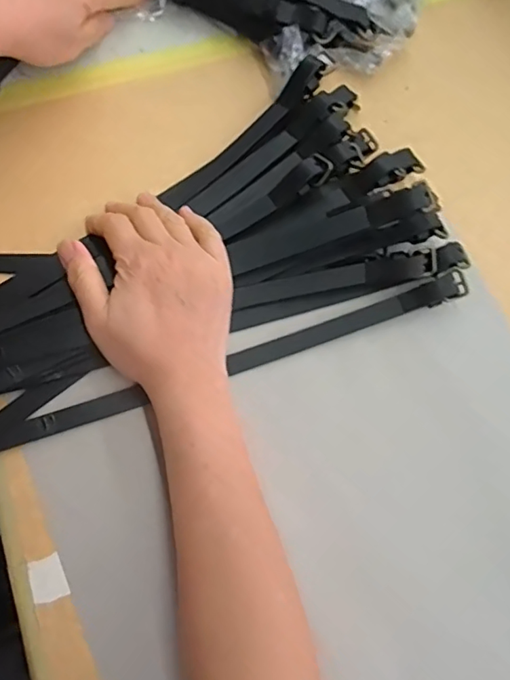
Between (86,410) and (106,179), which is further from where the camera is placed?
(106,179)

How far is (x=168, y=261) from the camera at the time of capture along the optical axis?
0.344 meters

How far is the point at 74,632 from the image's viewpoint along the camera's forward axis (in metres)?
0.316

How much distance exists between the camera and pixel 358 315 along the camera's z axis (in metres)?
0.403

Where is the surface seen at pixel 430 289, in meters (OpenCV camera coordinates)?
(0.126, -0.035, 0.404)

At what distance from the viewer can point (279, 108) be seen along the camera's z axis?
430 millimetres

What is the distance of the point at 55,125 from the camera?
0.423 meters

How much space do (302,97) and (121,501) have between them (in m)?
0.334

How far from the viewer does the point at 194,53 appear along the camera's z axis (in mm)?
466

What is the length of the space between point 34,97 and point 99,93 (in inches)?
2.05

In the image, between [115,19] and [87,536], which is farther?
[115,19]

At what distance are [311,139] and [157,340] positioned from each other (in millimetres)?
201

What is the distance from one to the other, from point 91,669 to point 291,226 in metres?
0.328

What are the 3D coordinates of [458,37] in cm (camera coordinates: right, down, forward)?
(17.4, -26.1, 50.0)

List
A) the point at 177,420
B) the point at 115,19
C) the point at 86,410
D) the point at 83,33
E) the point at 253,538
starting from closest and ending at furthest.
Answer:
the point at 253,538 → the point at 177,420 → the point at 86,410 → the point at 83,33 → the point at 115,19

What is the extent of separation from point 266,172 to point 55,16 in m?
0.181

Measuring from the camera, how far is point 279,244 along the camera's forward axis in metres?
0.391

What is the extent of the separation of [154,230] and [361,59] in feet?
0.812

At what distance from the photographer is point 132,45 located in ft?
1.516

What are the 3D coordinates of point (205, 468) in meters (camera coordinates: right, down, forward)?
(-0.029, 0.076, 0.305)

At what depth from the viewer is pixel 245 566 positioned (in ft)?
0.918

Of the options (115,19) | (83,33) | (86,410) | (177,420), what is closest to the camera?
(177,420)
